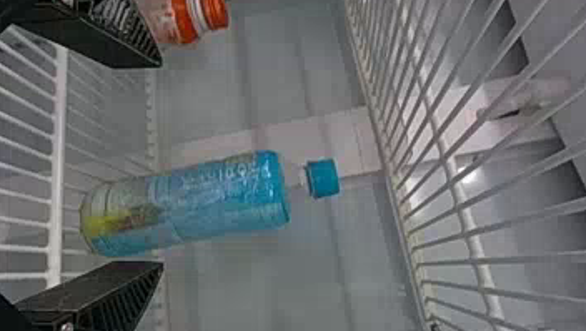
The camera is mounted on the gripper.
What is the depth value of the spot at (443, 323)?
0.357 metres.
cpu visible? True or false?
False.
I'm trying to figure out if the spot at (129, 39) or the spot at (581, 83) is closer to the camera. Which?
The spot at (581, 83).
